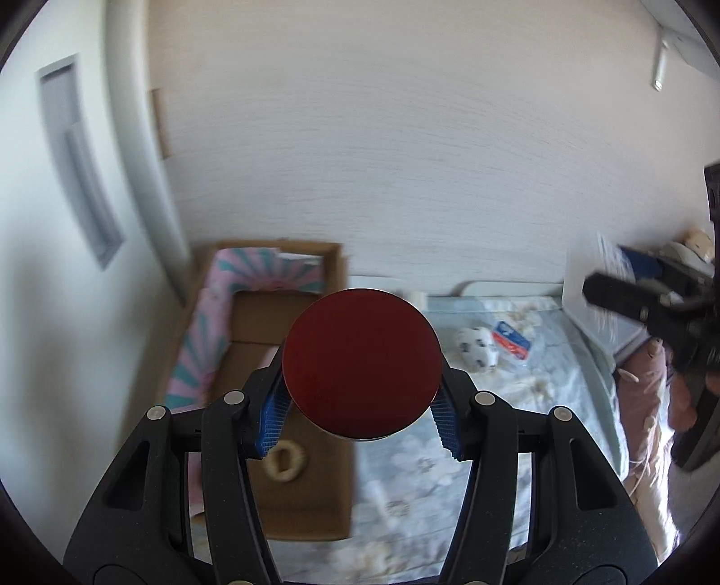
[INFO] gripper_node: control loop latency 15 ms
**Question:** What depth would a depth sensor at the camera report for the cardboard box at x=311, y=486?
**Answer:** Approx. 24 centimeters

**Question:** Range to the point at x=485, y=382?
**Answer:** Approx. 36 centimeters

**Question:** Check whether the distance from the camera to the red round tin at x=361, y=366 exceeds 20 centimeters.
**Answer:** No

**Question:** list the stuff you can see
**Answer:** Gripper, round red object, cardboard box, pale ring, spotted white item, blue-and-red item, floral cloth

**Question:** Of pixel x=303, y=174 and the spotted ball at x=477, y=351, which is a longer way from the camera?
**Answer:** The spotted ball at x=477, y=351

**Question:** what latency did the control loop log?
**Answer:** 15 ms

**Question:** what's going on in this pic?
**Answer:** A black gripper holds a round dark red object above a table with a floral cloth, with an open cardboard box on the left.

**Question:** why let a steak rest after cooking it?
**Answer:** Resting lets the juices settle back into the meat so fewer run out when you cut it.

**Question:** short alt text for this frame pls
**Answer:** Gripper holding a round dark red object

